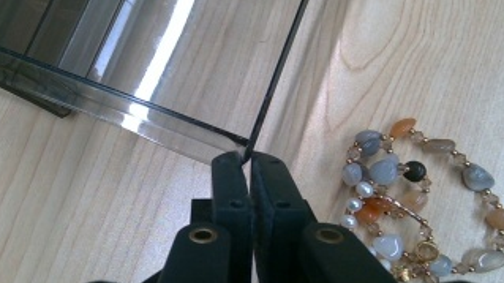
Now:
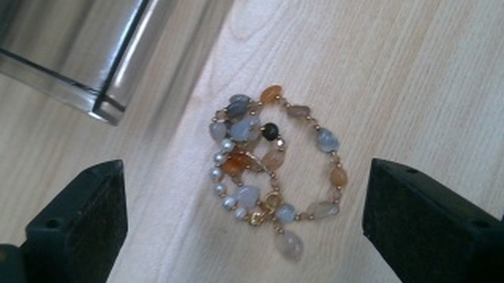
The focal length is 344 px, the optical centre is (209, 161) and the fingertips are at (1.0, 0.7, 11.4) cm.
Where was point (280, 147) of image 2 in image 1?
[426, 188]
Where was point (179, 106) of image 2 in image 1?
[291, 146]
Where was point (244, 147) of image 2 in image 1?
[384, 191]
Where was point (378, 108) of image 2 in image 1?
out of view
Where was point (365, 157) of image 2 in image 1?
out of view
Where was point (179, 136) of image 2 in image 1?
[296, 179]
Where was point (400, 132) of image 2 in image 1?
out of view
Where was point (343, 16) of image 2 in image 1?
[472, 37]
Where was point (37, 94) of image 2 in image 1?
[123, 139]
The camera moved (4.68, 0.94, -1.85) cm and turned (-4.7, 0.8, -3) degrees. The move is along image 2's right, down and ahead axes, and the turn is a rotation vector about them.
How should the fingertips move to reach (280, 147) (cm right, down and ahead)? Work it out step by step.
In image 1: (426, 188)
Lens distortion: small
With the camera's turn undone = (426, 188) rotated by (4.7, -0.8, 3) degrees = (417, 171)
Shift in x = 417 - 280 = 137 px
Pixels from centre = 417 - 209 = 208 px
Depth = (focal length · move right - pixels from centre · move ahead) / shift = (344 · 4.68 - 208 · (-1.85)) / 137 = (1609.92 - (-384.8)) / 137 = 1994.72 / 137 = 14.6 cm
Right of the camera = (x - centre x) · depth / focal length = (280 - 209) · 14.6 / 344 = 3.0 cm
Down from the camera = (y - centre y) · depth / focal length = (147 - 161) · 14.6 / 344 = -0.6 cm
From the fingertips = (right, down, depth) - fingertips = (3.0, -0.6, 14.6) - (1.0, 0.7, 11.4) = (2.0, -1.3, 3.2) cm
Is that point where the fingertips would close? no
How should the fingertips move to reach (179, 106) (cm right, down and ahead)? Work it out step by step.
In image 1: (291, 146)
Lens distortion: small
With the camera's turn undone = (291, 146) rotated by (4.7, -0.8, 3) degrees = (288, 122)
Shift in x = 288 - 179 = 109 px
Pixels from centre = 288 - 209 = 79 px
Depth = (focal length · move right - pixels from centre · move ahead) / shift = (344 · 4.68 - 79 · (-1.85)) / 109 = (1609.92 - (-146.15)) / 109 = 1756.07 / 109 = 16.1 cm
Right of the camera = (x - centre x) · depth / focal length = (179 - 209) · 16.1 / 344 = -1.4 cm
Down from the camera = (y - centre y) · depth / focal length = (106 - 161) · 16.1 / 344 = -2.6 cm
From the fingertips = (right, down, depth) - fingertips = (-1.4, -2.6, 16.1) - (1.0, 0.7, 11.4) = (-2.4, -3.3, 4.7) cm
Is that point where the fingertips would close? no
